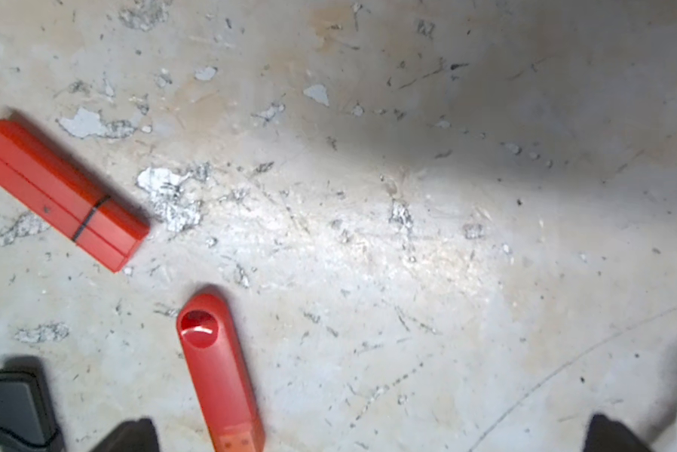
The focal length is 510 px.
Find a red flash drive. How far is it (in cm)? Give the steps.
Pixel: (204, 321)
Edges: (195, 389), (247, 375)
Apparent size = √((247 − 195)² + (389 − 375)²) = 54 px
True size ≈ 1.9 cm
Distance from the camera = focal length × true size ÷ apparent size = 510 × 1.9 ÷ 54 = 17.9 cm
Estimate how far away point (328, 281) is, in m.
0.170
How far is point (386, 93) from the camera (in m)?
0.153
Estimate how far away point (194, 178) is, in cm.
16.3
